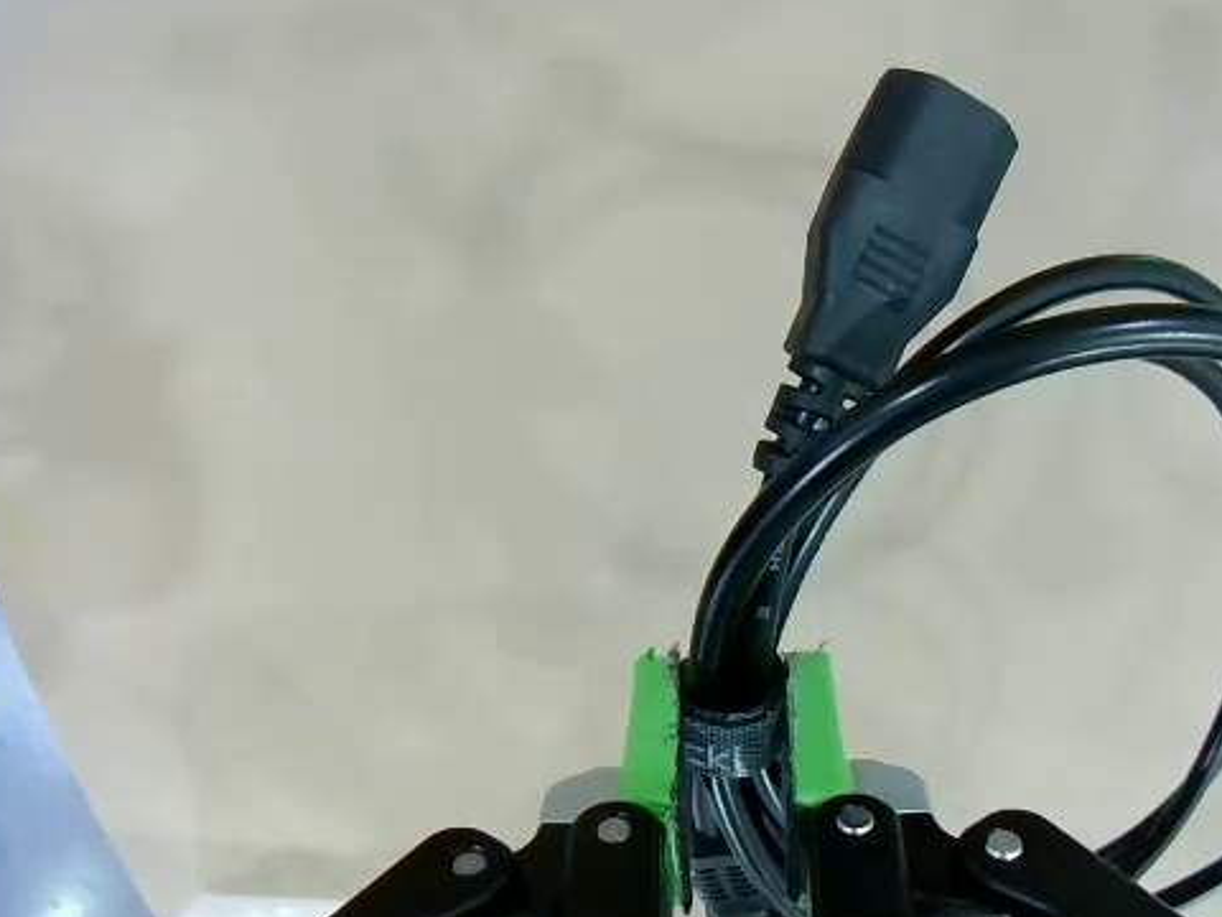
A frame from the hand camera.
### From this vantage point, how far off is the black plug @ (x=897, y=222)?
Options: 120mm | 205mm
120mm

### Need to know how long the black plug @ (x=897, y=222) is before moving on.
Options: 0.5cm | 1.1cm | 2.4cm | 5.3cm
5.3cm

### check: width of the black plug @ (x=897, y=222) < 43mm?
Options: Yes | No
Yes

